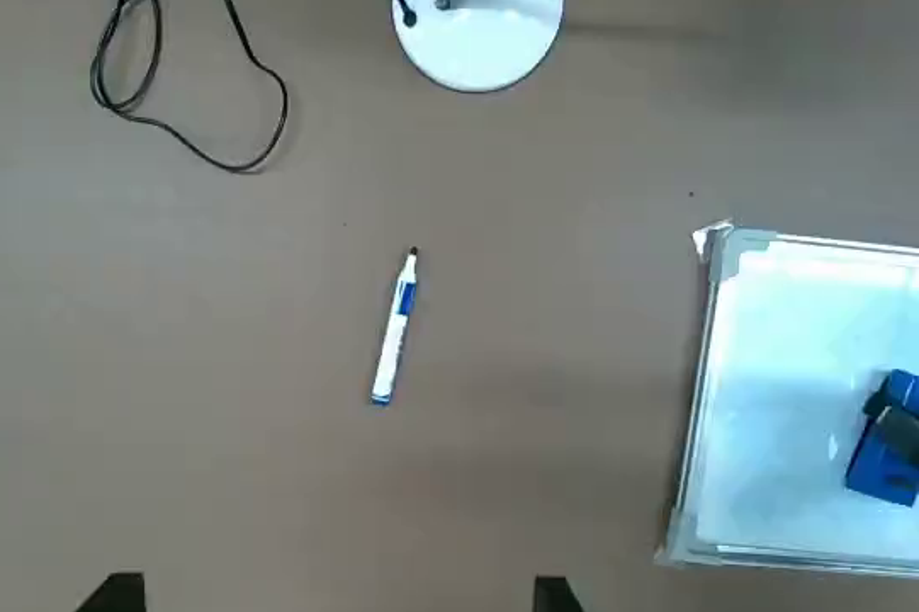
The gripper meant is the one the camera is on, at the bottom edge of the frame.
The gripper is lined up with the marker located at 406,277 once it moves 2.5 cm right and 7.8 cm up.
The remaining forward travel before the fingers are even with the marker located at 406,277 is 41.1 cm.
